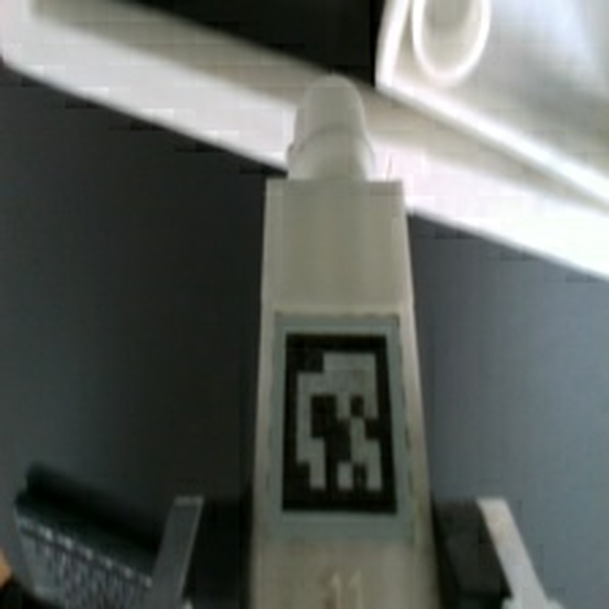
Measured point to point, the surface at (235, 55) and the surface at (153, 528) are 33 cm apart.
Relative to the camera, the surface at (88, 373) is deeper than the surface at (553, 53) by 16 cm.
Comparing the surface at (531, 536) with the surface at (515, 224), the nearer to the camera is the surface at (515, 224).
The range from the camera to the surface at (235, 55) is 23 cm.
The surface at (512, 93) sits 22 cm from the camera.
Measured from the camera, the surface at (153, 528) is 45 cm away.
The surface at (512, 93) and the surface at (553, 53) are 2 cm apart.
